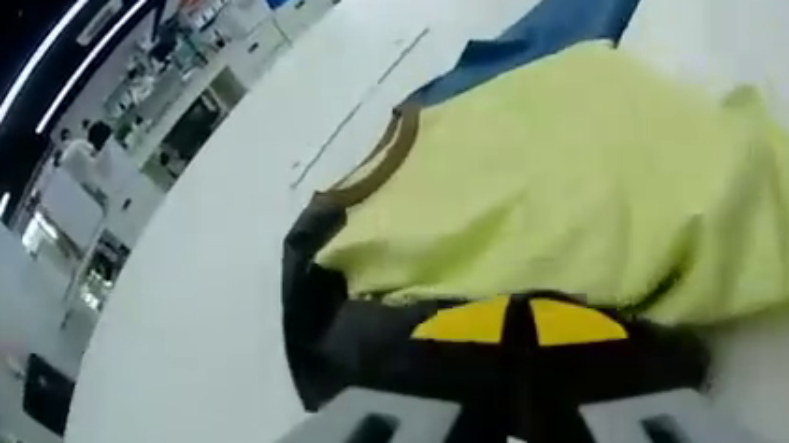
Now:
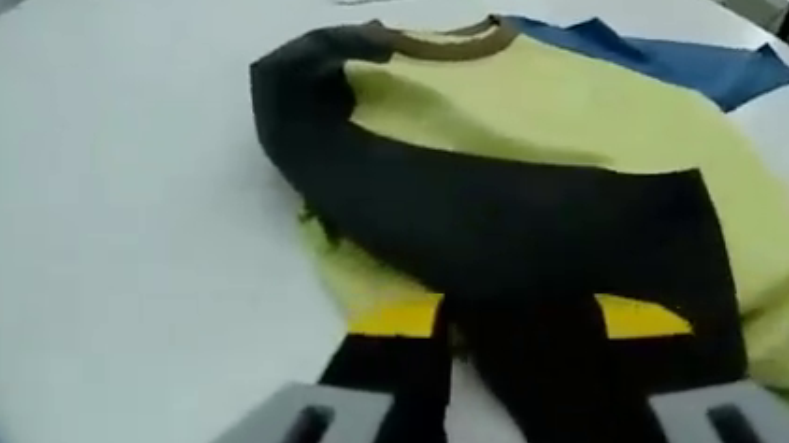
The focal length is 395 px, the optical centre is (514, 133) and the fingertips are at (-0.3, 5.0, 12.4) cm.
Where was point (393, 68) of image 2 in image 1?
[347, 232]
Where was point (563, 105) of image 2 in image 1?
[477, 156]
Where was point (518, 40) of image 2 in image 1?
[422, 117]
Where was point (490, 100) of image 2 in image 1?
[422, 206]
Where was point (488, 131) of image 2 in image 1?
[428, 243]
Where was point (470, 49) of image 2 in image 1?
[392, 160]
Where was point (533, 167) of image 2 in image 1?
[470, 252]
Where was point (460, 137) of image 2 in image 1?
[412, 262]
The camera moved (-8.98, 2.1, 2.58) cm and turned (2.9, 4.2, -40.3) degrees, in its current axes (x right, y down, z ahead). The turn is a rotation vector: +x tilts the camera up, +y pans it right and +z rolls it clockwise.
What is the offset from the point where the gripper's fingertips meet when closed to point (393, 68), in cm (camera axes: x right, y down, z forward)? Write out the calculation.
In image 1: (347, 232)
Lens distortion: too large to triangulate
Depth ≈ 22.0 cm
Right of the camera ≈ -7.0 cm
Down from the camera ≈ -3.8 cm
Offset = (right, down, depth) − fingertips = (-7.0, -3.8, 22.0) − (-0.3, 5.0, 12.4) = (-6.7, -8.8, 9.6) cm
Would closing now pinch that exact spot? no
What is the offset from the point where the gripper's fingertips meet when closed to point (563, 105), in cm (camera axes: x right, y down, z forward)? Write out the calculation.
In image 1: (477, 156)
Lens distortion: small
With the camera's turn undone = (477, 156) rotated by (-2.9, -4.2, 40.3) degrees = (437, 135)
Disparity in x = 437 − 563 = -126 px
Pixels from centre = 437 − 514 = -77 px
Depth = (focal length × move right − pixels from centre × move ahead) ÷ disparity = (395 × (-8.98) − (-77) × 2.58) ÷ (-126) = (-3547.1 − (-198.66)) ÷ (-126) = -3348.44 ÷ (-126) = 26.6 cm
Right of the camera = (x − centre x) × depth ÷ focal length = (563 − 514) × 26.6 ÷ 395 = 3.3 cm
Down from the camera = (y − centre y) × depth ÷ focal length = (105 − 133) × 26.6 ÷ 395 = -1.9 cm
Offset = (right, down, depth) − fingertips = (3.3, -1.9, 26.6) − (-0.3, 5.0, 12.4) = (3.6, -6.9, 14.2) cm
Would closing now pinch that exact spot? no
